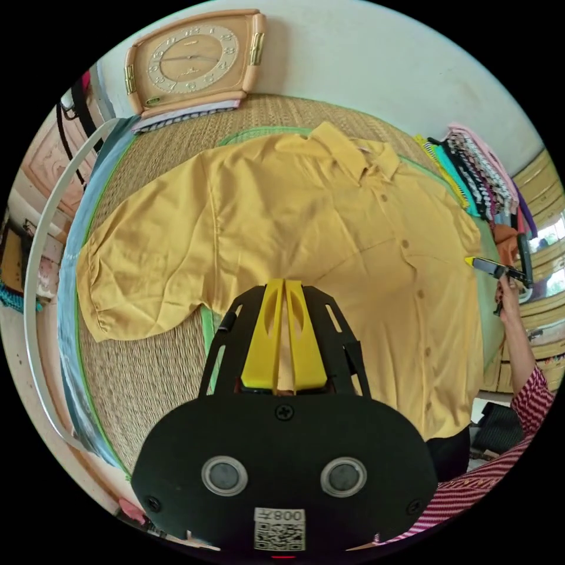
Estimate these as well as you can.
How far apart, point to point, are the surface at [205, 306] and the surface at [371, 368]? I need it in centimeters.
around 23.4 centimeters
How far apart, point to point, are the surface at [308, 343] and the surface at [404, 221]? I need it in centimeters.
around 33.2 centimeters
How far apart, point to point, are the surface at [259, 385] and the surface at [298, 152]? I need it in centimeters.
around 35.4 centimeters
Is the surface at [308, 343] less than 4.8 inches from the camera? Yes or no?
yes
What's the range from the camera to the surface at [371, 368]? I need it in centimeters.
around 19.8 centimeters
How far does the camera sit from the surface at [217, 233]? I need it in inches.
around 7.8 inches
